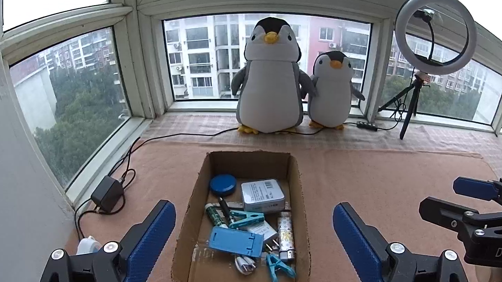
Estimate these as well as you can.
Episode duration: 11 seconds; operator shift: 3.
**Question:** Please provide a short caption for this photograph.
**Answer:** Two plush penguins sit by a window behind an open box of assorted items, with robotic grippers in the foreground.

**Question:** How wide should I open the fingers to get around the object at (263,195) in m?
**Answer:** 0.069 metres

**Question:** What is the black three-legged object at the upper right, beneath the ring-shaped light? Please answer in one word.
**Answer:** Tripod

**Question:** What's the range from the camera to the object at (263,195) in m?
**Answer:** 0.343 metres

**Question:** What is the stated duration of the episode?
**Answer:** The stated duration of the episode is 11 seconds.

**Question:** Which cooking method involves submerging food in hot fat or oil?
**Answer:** Deep-frying

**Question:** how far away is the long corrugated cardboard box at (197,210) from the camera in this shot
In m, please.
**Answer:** 0.337 metres

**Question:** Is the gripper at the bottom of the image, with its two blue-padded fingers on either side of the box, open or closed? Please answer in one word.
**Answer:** Open

